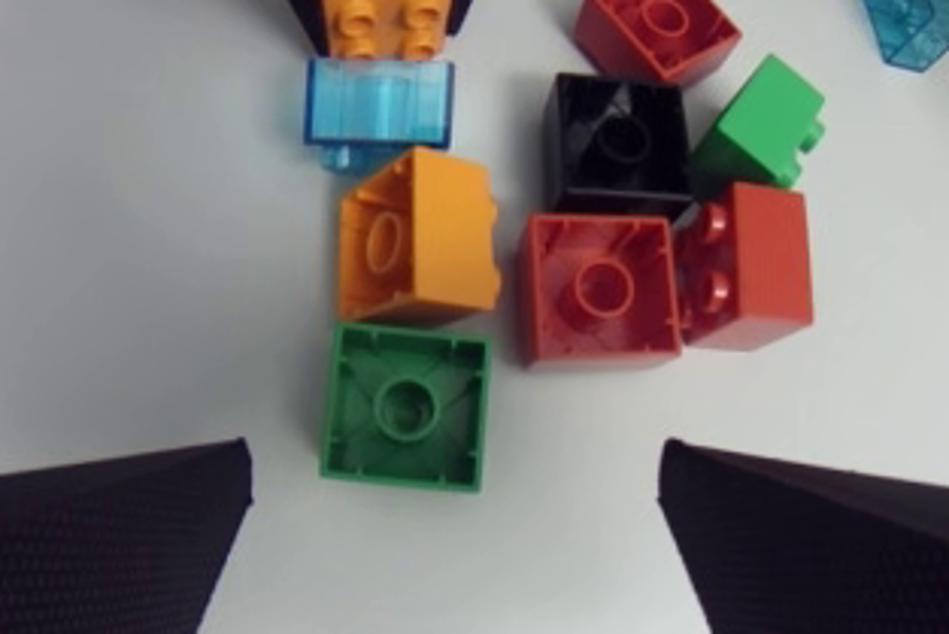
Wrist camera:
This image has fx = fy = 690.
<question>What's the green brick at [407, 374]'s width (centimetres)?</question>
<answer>3</answer>
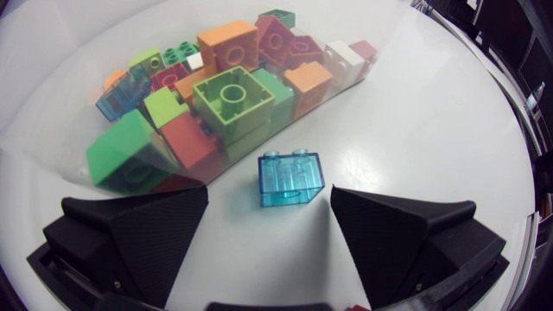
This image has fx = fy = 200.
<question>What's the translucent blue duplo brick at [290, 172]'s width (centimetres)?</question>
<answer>3</answer>
